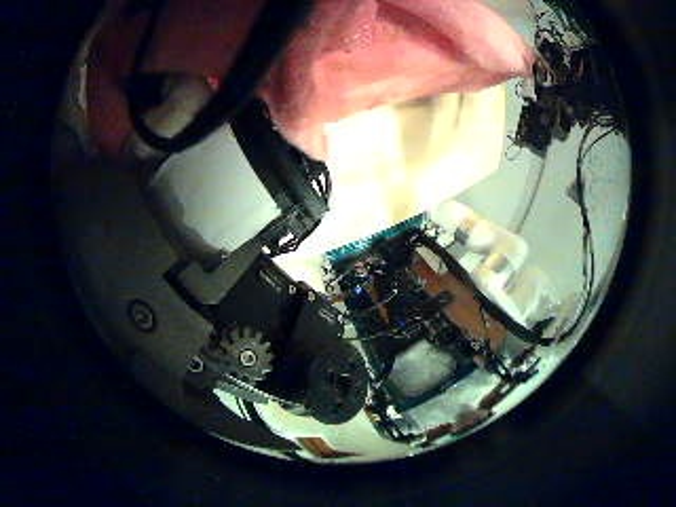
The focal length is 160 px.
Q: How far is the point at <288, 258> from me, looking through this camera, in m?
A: 0.325 m.
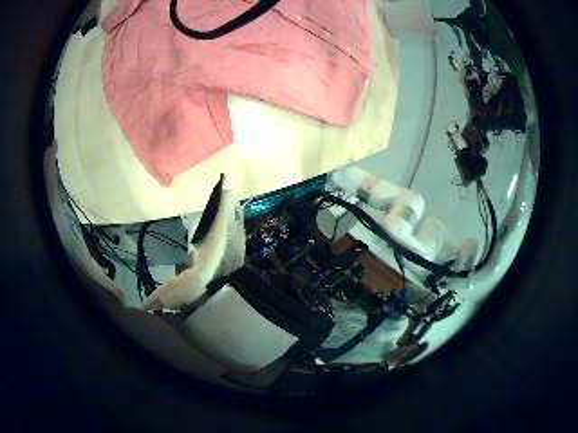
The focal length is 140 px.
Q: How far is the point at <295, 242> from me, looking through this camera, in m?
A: 0.567 m.
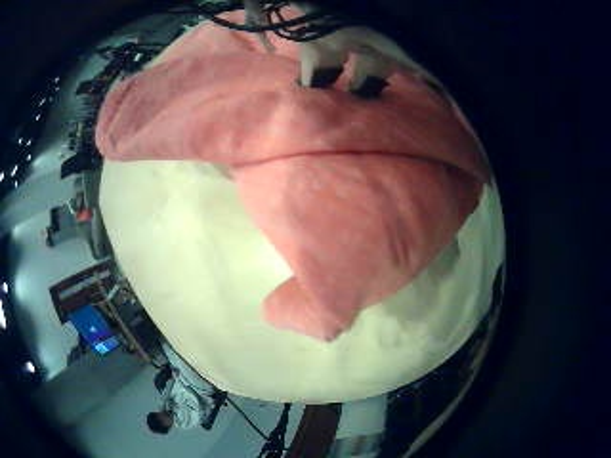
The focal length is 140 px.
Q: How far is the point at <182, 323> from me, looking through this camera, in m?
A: 0.237 m.
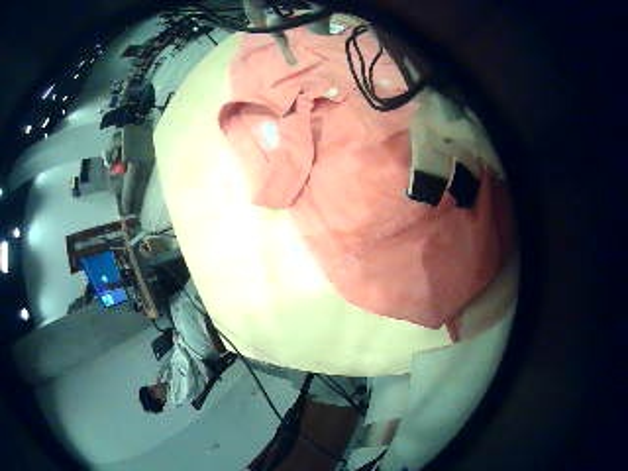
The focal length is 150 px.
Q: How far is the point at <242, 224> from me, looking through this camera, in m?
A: 0.219 m.
